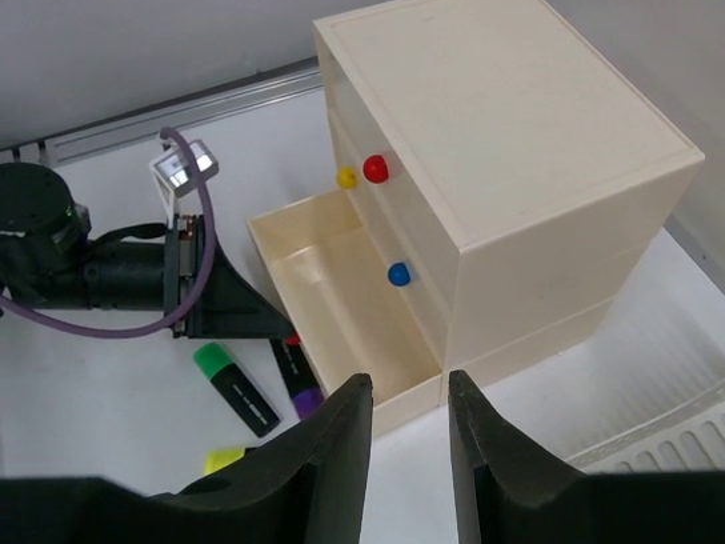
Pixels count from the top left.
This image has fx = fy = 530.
the box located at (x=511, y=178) left/right from fingers ... 0.05 meters to the right
the yellow knob located at (x=348, y=179) L-R distance from jaws ... 0.06 meters to the left
TCP to the box along tool axis ... 0.17 meters
gripper approach distance the red knob located at (x=375, y=168) ... 0.22 meters
